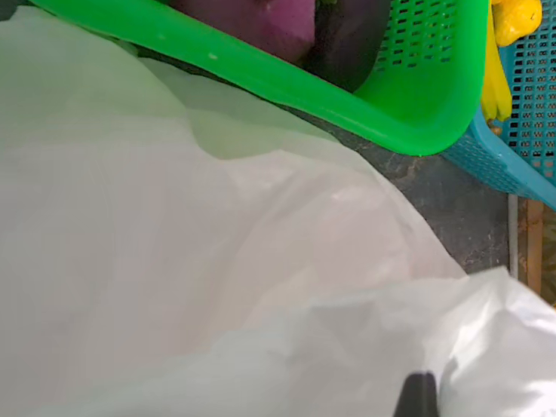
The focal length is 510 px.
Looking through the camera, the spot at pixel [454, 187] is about 465 mm away.
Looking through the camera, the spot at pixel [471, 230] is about 484 mm away.
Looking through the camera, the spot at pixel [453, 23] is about 288 mm away.
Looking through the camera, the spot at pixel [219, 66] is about 189 mm away.
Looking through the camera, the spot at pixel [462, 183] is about 475 mm away.
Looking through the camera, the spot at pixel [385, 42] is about 322 mm away.
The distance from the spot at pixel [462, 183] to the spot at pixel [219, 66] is 349 mm.
